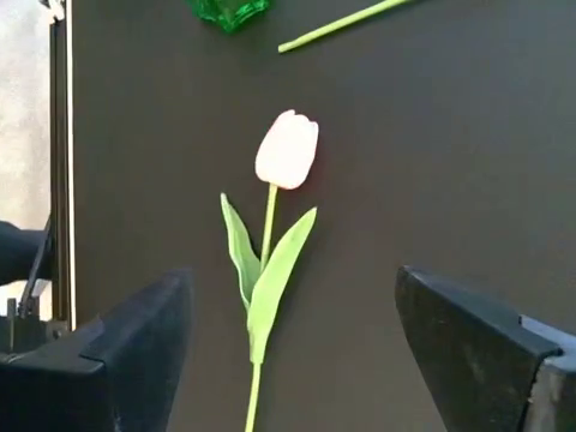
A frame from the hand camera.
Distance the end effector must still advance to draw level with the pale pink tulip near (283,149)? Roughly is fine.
14 centimeters
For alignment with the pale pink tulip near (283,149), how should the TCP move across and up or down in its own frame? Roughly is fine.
left by 0 centimeters; up by 1 centimeter
